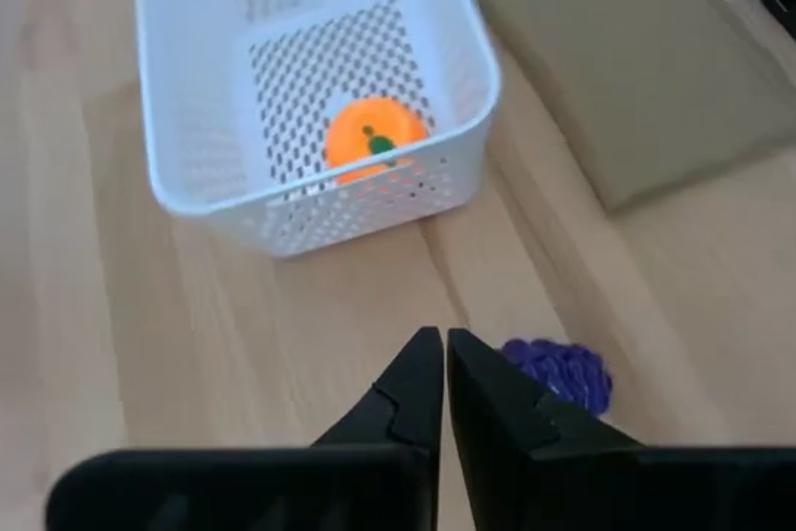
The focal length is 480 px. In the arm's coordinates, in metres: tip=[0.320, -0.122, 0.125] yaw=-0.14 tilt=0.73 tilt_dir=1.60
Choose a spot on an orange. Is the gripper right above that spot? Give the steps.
Orange: pixel (375, 126)
Where the gripper would land: (464, 407)
Error right in the picture ~ -0.036 m
Error up in the picture ~ 0.125 m
Picture right, in the arm's axes = (cos(yaw), sin(yaw)) = (cos(-0.14), sin(-0.14)) = (0.990, -0.140)
Picture up, in the arm's axes = (-sin(yaw), cos(yaw)) = (0.140, 0.990)
Move = error right * picture right + error up * picture up = -0.036 * (0.990, -0.140) + 0.125 * (0.140, 0.990) = (-0.018, 0.129) m
Goal = tip + move = (0.320, -0.122) + (-0.018, 0.129) = (0.302, 0.007) m
Distance to move = sqrt((-0.018)**2 + 0.129**2) = 0.130 m
Lined up (within 0.02 m)? 0.130 >= 0.02, so no
